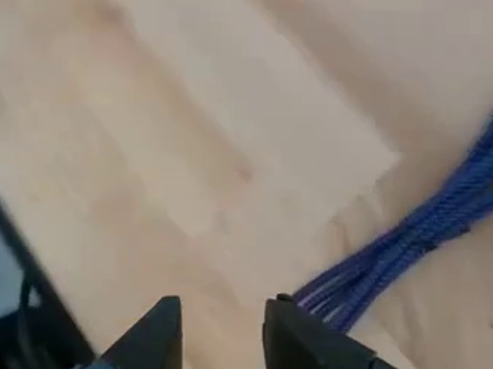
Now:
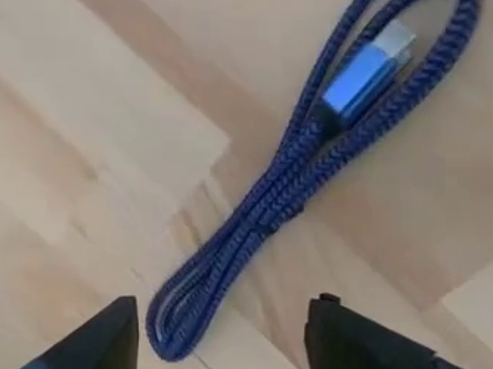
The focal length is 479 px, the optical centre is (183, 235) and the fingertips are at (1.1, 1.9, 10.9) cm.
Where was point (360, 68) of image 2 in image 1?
out of view
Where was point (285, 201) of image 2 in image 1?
[454, 219]
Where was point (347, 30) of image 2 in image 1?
out of view
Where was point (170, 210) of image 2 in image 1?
[323, 217]
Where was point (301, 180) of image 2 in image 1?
[477, 201]
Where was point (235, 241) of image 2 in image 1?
[394, 252]
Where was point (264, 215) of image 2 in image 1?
[428, 230]
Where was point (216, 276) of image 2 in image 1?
[366, 284]
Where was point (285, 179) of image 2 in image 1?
[459, 198]
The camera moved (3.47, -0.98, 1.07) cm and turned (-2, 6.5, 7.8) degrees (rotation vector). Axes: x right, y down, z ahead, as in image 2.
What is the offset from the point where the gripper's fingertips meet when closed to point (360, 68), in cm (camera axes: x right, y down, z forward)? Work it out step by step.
Same point in image 1: out of view, so can't triangulate
Depth ≈ 12.5 cm
Right of the camera = (x - centre x) · depth / focal length = (360 - 183) · 12.5 / 479 = 4.6 cm
Down from the camera = (y - centre y) · depth / focal length = (68 - 235) · 12.5 / 479 = -4.4 cm
From the fingertips = (right, down, depth) - fingertips = (4.6, -4.4, 12.5) - (1.1, 1.9, 10.9) = (3.5, -6.3, 1.6) cm
Between the fingers? no
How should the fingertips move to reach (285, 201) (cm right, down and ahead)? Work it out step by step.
Same point in image 1: (454, 219)
Lens distortion: small
Corrected for the turn = (454, 219) rotated by (2, -6.5, -7.8) degrees = (382, 172)
Shift in x = 382 - 285 = 97 px
Pixels from centre = 382 - 183 = 199 px
Depth = (focal length · move right - pixels from centre · move ahead) / shift = (479 · 3.47 - 199 · 1.07) / 97 = (1662.13 - 212.93) / 97 = 1449.2 / 97 = 14.9 cm
Right of the camera = (x - centre x) · depth / focal length = (285 - 183) · 14.9 / 479 = 3.2 cm
Down from the camera = (y - centre y) · depth / focal length = (201 - 235) · 14.9 / 479 = -1.1 cm
From the fingertips = (right, down, depth) - fingertips = (3.2, -1.1, 14.9) - (1.1, 1.9, 10.9) = (2.1, -3.0, 4.0) cm
Between the fingers? no
